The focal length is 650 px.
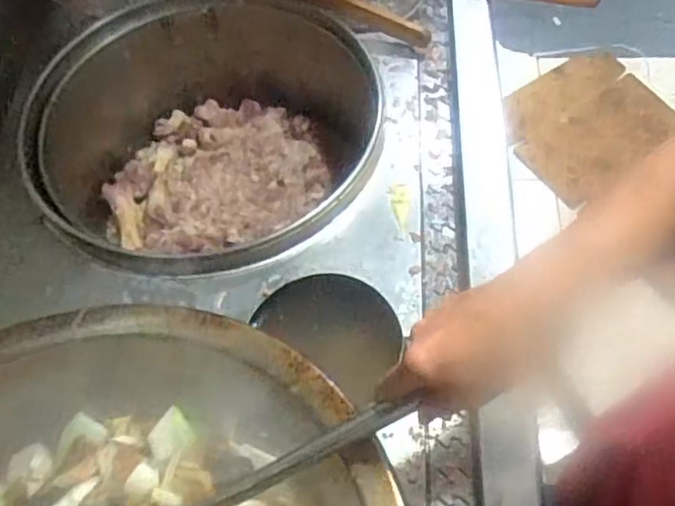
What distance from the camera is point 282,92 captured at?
1.25 m

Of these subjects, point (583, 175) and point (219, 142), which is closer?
point (219, 142)

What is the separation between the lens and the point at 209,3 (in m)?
1.10

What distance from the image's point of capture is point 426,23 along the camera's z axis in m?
1.06

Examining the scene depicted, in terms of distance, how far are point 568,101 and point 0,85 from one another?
135.7cm

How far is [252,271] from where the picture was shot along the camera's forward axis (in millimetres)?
907

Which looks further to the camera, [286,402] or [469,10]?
[469,10]

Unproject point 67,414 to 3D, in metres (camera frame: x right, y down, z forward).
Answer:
(-0.248, 0.153, 0.698)

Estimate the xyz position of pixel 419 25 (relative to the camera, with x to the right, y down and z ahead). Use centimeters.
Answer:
(13.6, -37.4, 105.0)

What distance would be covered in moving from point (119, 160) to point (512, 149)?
3.214 ft

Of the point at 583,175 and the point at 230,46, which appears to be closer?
the point at 230,46

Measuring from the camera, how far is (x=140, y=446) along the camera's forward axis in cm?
68.3

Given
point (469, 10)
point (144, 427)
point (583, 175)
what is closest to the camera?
point (144, 427)

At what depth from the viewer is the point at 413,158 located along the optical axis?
3.157 feet

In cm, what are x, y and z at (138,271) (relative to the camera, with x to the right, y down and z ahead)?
(-24.9, 2.3, 93.0)

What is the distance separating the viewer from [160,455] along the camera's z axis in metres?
0.68

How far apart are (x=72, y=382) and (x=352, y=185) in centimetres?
42.6

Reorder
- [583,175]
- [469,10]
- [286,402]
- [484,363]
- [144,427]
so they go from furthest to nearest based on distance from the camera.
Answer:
[583,175]
[469,10]
[144,427]
[286,402]
[484,363]

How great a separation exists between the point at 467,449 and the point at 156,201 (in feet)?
2.24

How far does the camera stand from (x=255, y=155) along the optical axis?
1.26m

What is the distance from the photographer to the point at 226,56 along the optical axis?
1195 mm

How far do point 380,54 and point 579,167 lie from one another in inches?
34.97

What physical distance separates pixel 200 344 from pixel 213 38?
701 mm
